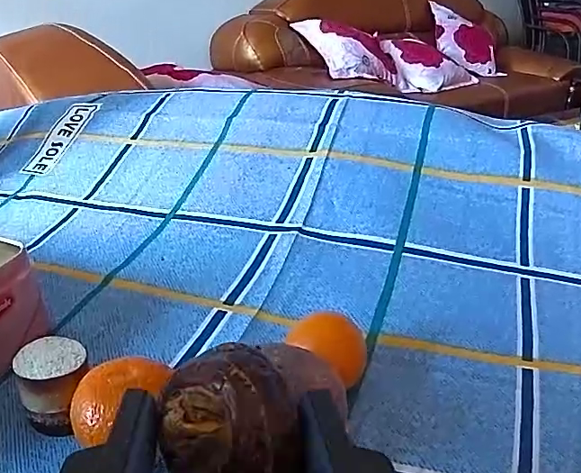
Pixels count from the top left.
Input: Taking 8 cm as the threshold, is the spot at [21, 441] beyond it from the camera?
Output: yep
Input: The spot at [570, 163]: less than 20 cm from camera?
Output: nope
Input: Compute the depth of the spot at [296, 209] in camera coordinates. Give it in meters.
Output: approx. 0.360 m
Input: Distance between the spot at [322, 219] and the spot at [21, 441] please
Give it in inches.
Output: approx. 8.7 in
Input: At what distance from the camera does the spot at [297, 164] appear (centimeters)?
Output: approx. 39.3 cm
